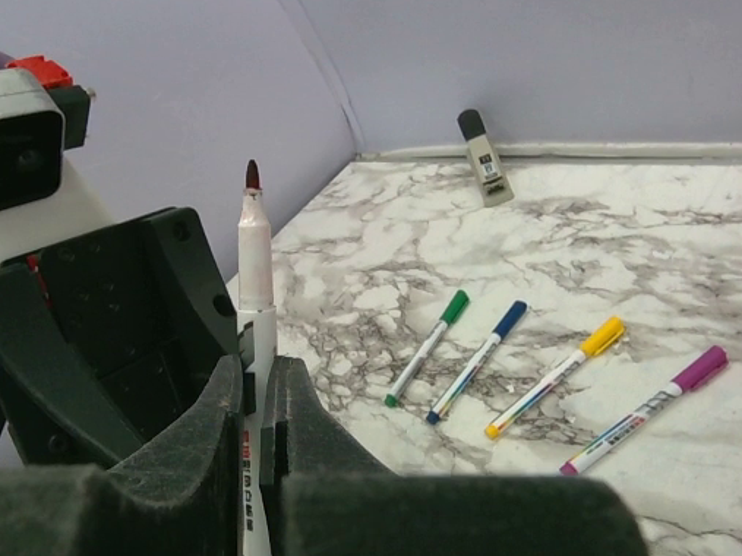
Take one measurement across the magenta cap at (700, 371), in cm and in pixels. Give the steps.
True size ≈ 3.9 cm
Edge pixels: (681, 387), (724, 352)
Apparent size = sqrt((724 - 681)^2 + (387 - 352)^2) = 55 px
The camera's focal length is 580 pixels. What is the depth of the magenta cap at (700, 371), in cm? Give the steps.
Distance = focal length * true size / apparent size = 580 * 3.9 / 55 = 41.1 cm
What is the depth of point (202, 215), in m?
0.82
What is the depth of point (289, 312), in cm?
69.7
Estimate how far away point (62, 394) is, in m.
0.18
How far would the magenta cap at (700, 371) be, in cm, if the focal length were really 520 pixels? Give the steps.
Distance = focal length * true size / apparent size = 520 * 3.9 / 55 = 36.9 cm
